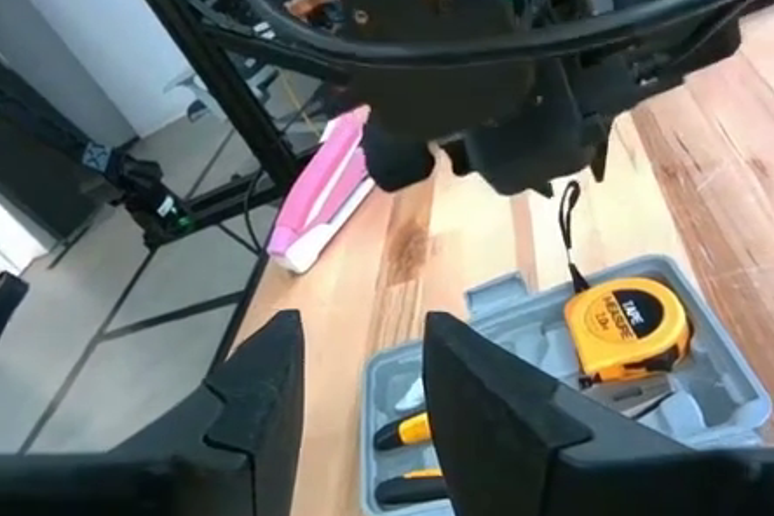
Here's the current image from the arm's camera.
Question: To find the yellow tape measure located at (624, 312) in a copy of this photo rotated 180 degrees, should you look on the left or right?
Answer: left

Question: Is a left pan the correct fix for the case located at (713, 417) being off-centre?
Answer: no

